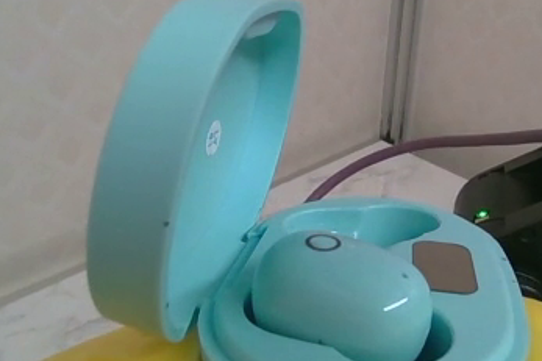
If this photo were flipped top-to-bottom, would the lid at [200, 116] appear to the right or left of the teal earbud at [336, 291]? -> left
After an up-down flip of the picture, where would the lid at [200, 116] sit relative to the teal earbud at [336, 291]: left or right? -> left
